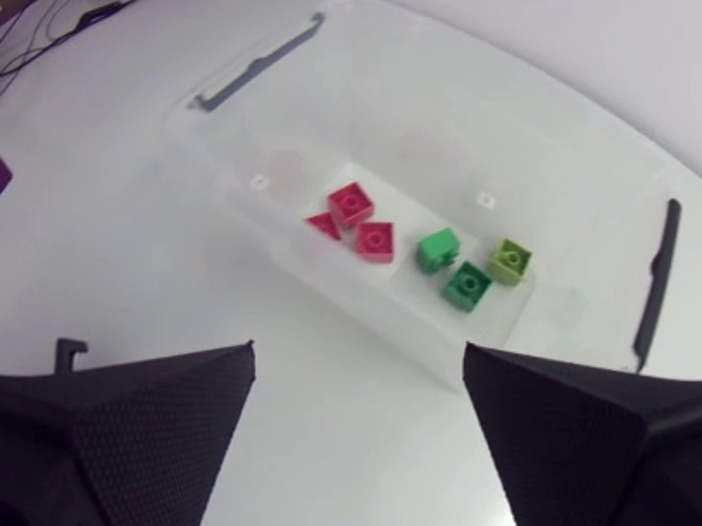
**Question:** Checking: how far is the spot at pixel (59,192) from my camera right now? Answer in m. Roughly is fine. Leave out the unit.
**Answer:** 0.40

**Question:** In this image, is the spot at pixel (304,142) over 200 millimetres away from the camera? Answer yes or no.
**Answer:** Yes

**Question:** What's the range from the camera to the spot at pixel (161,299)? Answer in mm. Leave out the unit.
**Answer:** 341

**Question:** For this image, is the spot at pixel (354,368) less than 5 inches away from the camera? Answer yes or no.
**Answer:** No

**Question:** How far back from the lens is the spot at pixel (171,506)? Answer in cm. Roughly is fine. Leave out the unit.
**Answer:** 6

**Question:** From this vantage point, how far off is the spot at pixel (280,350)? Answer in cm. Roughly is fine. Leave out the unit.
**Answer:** 32

